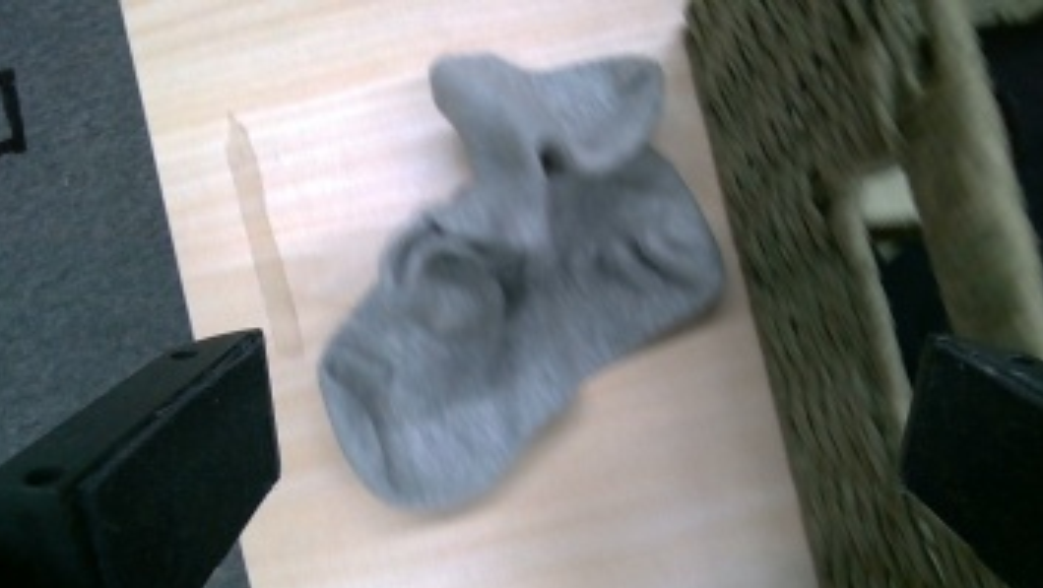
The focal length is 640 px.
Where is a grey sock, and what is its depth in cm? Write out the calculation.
Position in the image: (521, 311)
Opposite edges: (450, 509), (624, 57)
Size in the image = √((624 − 450)² + (509 − 57)²) = 484 px
Real size ≈ 16.4 cm
Distance from the camera = focal length × real size ÷ size in the image = 640 × 16.4 ÷ 484 = 21.7 cm
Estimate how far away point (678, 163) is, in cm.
22.4
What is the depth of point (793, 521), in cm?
21.6
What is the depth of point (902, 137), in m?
0.117
